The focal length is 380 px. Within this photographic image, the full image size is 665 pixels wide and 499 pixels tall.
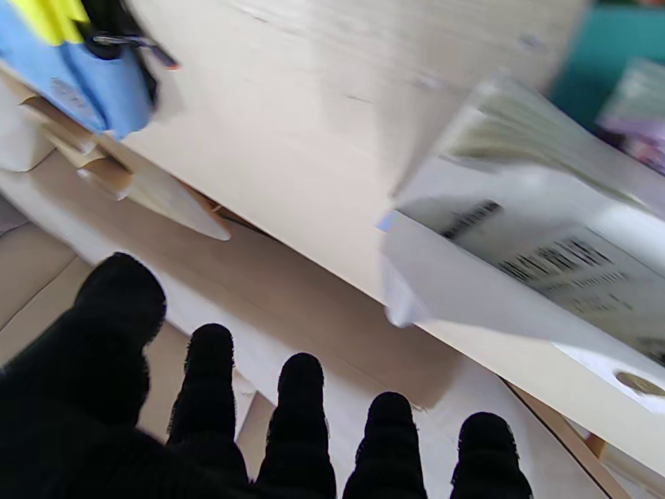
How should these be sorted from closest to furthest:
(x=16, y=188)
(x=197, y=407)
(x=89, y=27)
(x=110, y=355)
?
(x=110, y=355) < (x=197, y=407) < (x=89, y=27) < (x=16, y=188)

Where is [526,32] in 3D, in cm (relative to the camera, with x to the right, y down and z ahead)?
(7.2, -8.1, 14.7)

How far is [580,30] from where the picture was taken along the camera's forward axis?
133 millimetres

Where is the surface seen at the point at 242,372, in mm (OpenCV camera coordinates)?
(-115, 157, 475)

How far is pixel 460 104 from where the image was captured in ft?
0.63

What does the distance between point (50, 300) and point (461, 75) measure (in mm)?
619

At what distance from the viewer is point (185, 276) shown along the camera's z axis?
1.770ft

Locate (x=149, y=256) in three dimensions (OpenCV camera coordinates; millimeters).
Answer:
(-281, 11, 563)

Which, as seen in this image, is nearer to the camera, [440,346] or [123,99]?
[123,99]

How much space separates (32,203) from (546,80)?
2.548 ft

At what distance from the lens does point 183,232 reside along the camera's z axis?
589 mm

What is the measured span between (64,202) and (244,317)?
1.341ft

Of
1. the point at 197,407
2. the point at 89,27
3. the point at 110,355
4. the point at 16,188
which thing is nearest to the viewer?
the point at 110,355

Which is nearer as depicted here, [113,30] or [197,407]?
[197,407]

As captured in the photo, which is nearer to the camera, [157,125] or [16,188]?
[157,125]

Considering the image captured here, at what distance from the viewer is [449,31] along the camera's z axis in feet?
0.54

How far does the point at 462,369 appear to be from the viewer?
0.47 m

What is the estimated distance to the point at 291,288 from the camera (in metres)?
0.52

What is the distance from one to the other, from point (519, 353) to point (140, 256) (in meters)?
0.52

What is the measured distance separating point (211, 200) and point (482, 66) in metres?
0.50

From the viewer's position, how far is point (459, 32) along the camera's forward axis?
0.533 ft

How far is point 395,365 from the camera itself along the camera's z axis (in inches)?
18.51
